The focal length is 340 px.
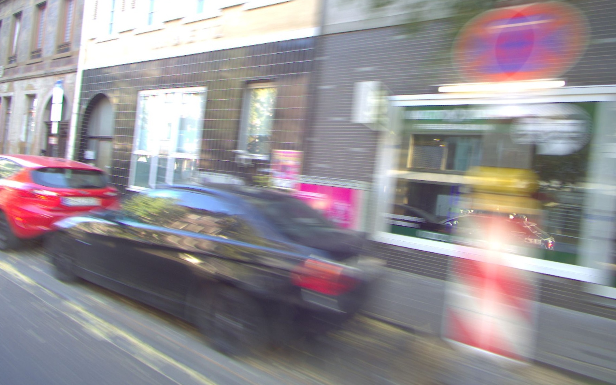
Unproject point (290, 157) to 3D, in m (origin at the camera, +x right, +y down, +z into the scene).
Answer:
(-0.39, -0.74, 7.52)

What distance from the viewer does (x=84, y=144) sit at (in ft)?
41.0

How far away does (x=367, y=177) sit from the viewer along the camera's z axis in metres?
6.57

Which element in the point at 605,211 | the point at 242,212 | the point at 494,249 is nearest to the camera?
the point at 494,249

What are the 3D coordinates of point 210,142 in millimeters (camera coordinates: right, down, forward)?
(-2540, -1266, 8822)

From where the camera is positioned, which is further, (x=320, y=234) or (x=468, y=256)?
(x=468, y=256)

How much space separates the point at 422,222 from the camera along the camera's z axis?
1302cm

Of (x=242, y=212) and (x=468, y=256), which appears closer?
(x=242, y=212)

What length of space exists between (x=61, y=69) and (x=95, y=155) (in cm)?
386

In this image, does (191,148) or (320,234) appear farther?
(191,148)

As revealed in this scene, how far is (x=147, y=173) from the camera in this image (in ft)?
33.7

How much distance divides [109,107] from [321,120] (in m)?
8.86

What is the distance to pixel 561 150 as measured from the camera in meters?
5.03

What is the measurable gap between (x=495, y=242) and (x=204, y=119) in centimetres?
813

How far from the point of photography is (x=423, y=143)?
12447mm

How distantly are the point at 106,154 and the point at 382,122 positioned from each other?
10.2m

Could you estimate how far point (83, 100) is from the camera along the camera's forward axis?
12311 millimetres

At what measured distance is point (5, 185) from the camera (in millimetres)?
5343

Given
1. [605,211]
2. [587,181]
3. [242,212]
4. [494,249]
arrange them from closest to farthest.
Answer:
[494,249]
[242,212]
[605,211]
[587,181]

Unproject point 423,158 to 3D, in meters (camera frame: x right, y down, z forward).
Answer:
(4.61, -1.30, 13.43)

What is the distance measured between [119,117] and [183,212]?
9273mm

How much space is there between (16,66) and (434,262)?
19.6m

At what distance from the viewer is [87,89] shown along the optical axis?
12255mm
